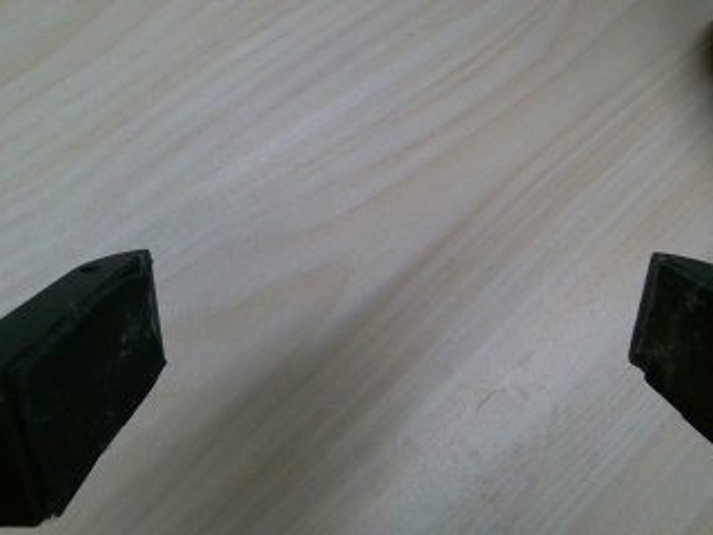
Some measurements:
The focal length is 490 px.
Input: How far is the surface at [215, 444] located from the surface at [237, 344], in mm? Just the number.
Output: 28
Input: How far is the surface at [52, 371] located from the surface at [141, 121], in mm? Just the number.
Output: 112
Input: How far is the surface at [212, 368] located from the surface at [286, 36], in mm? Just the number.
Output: 115
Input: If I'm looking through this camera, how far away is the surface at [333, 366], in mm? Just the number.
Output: 145
